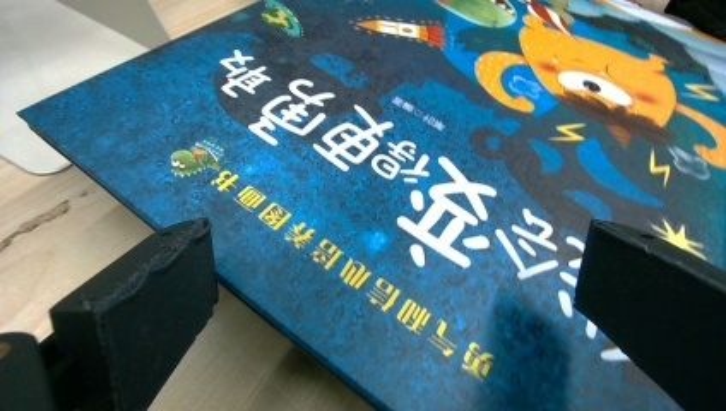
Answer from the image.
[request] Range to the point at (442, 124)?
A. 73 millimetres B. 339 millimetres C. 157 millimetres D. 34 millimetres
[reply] C. 157 millimetres
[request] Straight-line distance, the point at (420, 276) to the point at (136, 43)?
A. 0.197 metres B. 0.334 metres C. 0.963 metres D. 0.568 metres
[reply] A. 0.197 metres
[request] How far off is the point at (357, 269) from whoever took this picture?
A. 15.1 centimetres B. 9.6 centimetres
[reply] B. 9.6 centimetres
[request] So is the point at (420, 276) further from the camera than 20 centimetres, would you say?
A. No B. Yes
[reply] A. No
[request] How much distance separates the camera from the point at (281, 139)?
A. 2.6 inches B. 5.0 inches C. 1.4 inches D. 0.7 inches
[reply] B. 5.0 inches
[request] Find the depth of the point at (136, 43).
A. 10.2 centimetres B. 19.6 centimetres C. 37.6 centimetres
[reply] B. 19.6 centimetres
